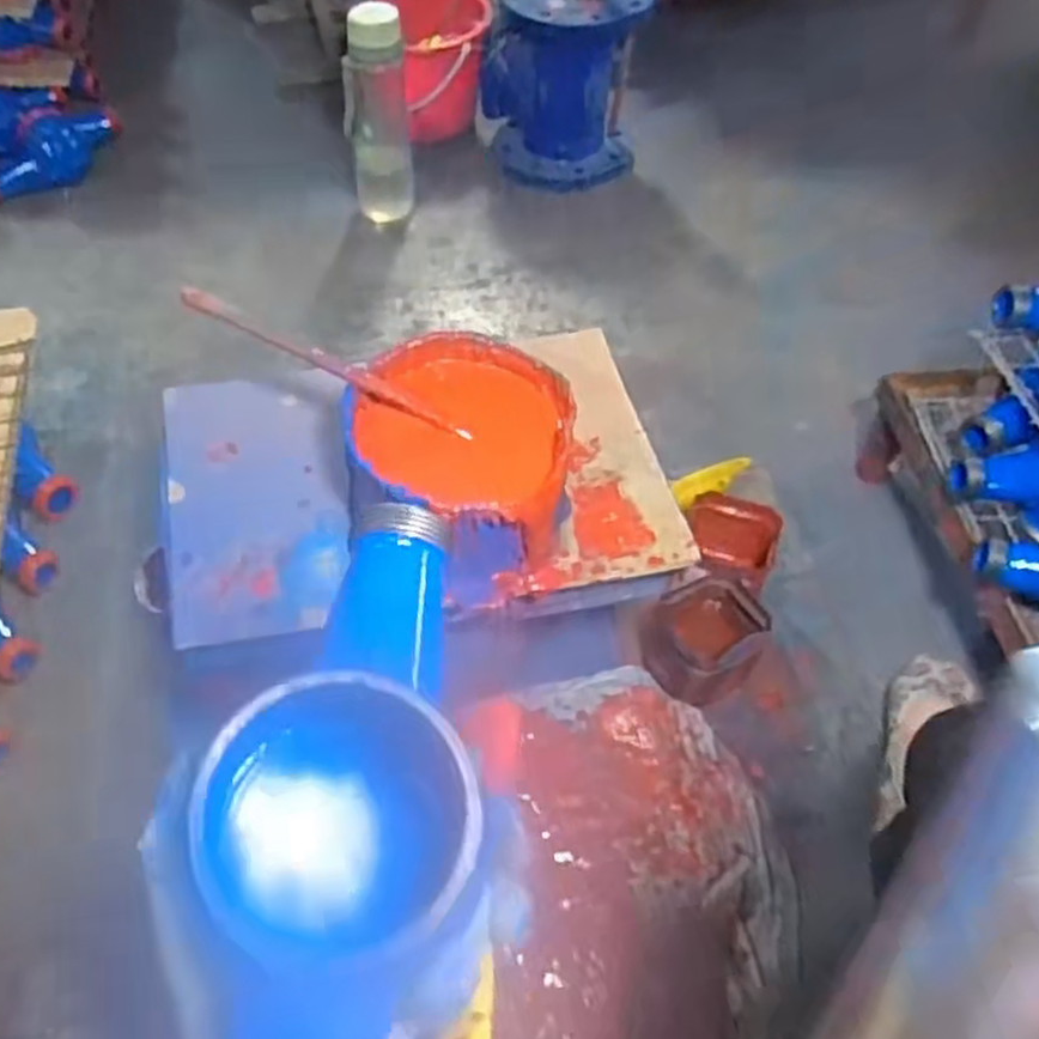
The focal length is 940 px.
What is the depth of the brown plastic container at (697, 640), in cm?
88.7
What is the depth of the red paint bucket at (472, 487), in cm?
70.0
